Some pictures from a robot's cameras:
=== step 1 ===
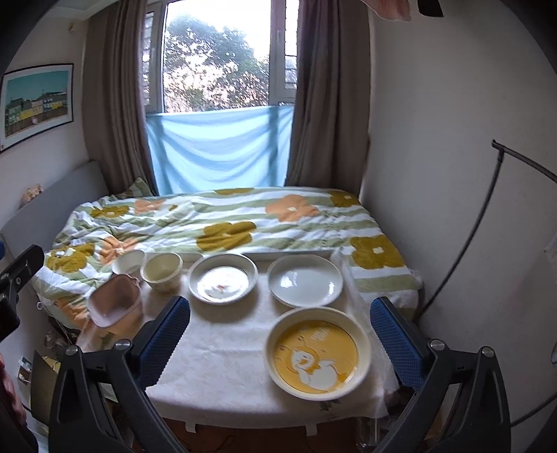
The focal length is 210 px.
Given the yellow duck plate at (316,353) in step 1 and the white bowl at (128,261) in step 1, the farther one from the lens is the white bowl.
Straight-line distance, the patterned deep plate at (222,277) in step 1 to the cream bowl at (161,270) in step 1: 6.8 inches.
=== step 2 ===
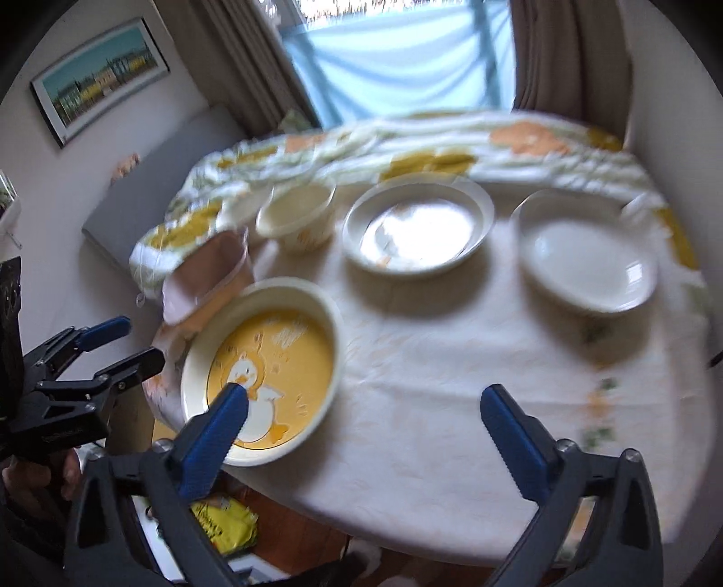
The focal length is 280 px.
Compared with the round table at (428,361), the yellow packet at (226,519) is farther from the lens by 19.0 inches.
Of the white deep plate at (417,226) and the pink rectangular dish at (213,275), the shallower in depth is the white deep plate.
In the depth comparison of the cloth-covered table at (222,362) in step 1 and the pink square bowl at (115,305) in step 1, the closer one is the cloth-covered table.
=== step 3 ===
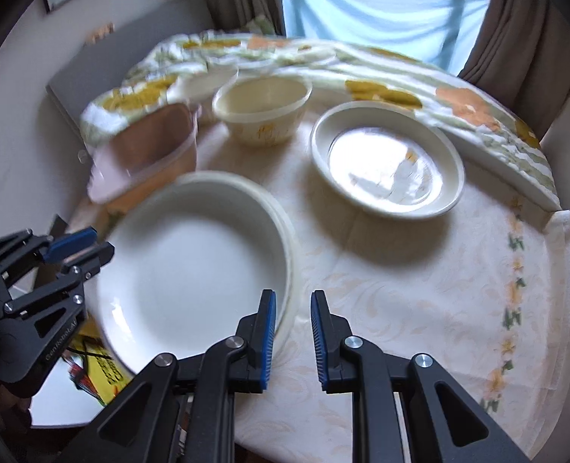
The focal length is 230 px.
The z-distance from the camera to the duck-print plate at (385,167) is 9.5 inches.
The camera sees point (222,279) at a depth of 7.0 inches.
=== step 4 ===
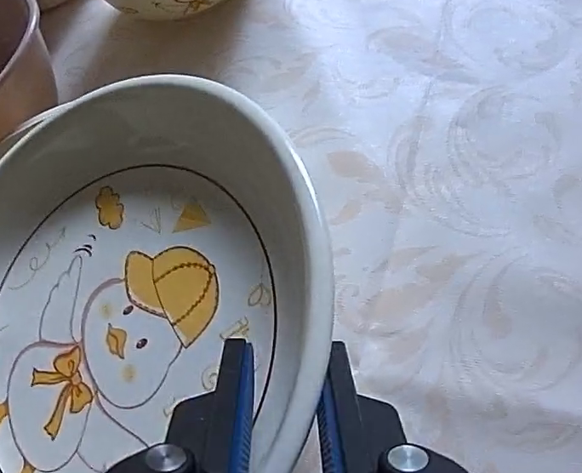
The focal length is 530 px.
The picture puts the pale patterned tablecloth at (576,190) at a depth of 7.2 inches.
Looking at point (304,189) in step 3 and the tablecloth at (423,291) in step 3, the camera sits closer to the tablecloth at (423,291) in step 3.
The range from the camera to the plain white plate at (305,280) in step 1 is 20.9 inches.
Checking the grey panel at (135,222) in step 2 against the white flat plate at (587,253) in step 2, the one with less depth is the white flat plate.
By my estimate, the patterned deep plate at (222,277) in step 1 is 20.9 inches from the camera.
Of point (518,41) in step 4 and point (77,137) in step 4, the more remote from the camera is point (518,41) in step 4.
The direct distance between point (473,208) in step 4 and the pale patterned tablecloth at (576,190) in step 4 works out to 1.7 inches.
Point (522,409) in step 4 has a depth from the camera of 6.2 inches.
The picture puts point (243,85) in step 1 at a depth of 50.9 inches.
